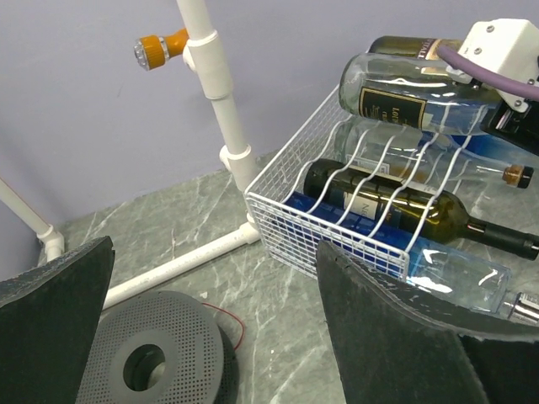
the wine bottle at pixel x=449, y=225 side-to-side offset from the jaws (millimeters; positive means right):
+276
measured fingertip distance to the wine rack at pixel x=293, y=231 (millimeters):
316
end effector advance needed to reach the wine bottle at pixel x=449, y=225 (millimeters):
183
